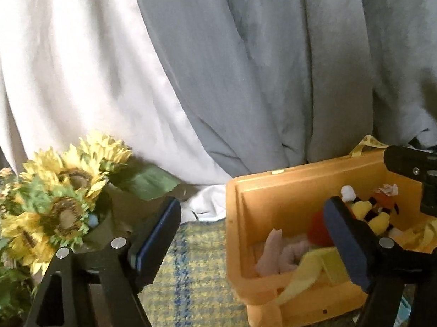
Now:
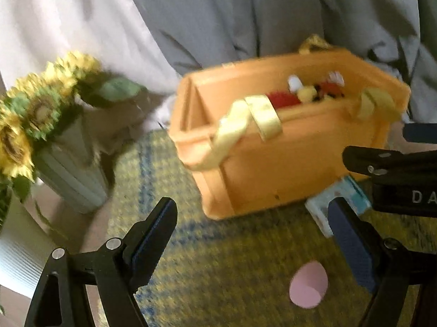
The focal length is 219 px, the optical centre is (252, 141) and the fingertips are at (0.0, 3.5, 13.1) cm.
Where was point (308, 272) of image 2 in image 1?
out of view
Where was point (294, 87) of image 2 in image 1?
[347, 197]
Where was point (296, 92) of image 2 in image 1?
[349, 204]
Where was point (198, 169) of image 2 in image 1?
[257, 306]
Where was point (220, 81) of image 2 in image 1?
[269, 188]
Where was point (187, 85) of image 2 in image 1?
[234, 193]
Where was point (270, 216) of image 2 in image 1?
out of view
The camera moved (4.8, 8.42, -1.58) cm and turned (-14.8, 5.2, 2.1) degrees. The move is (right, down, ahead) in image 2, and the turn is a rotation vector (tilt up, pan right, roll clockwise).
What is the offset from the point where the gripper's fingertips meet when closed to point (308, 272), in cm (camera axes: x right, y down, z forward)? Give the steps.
Same point in image 1: out of view, so can't triangulate
Depth by eye ≈ 18.3 cm
Right of the camera ≈ 5.6 cm
Down from the camera ≈ 13.0 cm
From the fingertips = (right, down, depth) − fingertips = (5.6, 13.0, 18.3) − (0.0, 3.5, 13.1) = (5.6, 9.5, 5.2) cm
Between the fingers? no
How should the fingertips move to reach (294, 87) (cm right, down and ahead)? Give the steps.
Same point in image 1: (347, 197)
Lens distortion: too large to triangulate
Depth by eye ≈ 33.1 cm
Right of the camera ≈ 6.6 cm
Down from the camera ≈ -8.4 cm
From the fingertips = (right, down, depth) − fingertips = (6.6, -8.4, 33.1) − (0.0, 3.5, 13.1) = (6.6, -11.9, 20.0) cm
Between the fingers? no
